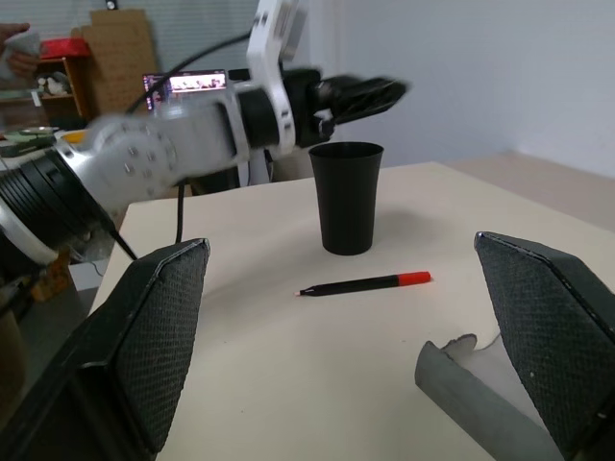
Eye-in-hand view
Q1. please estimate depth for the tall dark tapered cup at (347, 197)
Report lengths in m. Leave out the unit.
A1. 0.394

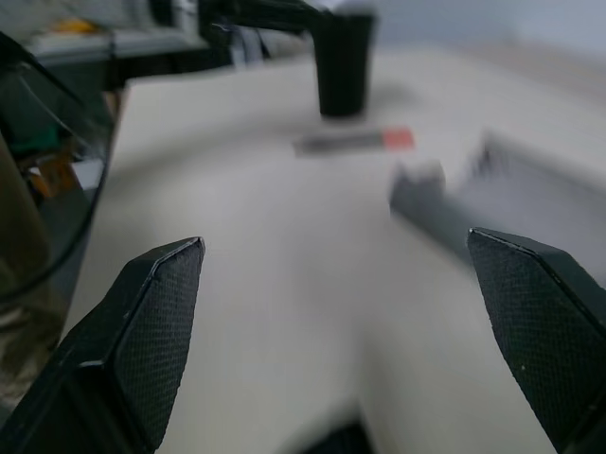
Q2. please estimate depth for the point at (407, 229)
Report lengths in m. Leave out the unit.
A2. 0.284

